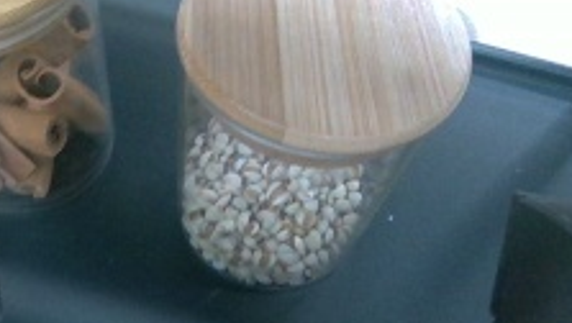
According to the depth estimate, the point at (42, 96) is one hundred fifty-one millimetres from the camera.
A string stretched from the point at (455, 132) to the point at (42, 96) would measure one hundred fifty-nine millimetres.
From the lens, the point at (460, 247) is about two hundred six millimetres away.
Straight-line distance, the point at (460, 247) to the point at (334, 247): fifty-eight millimetres.
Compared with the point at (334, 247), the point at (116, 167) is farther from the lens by twenty-seven millimetres.
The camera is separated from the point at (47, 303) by one hundred sixty-seven millimetres.
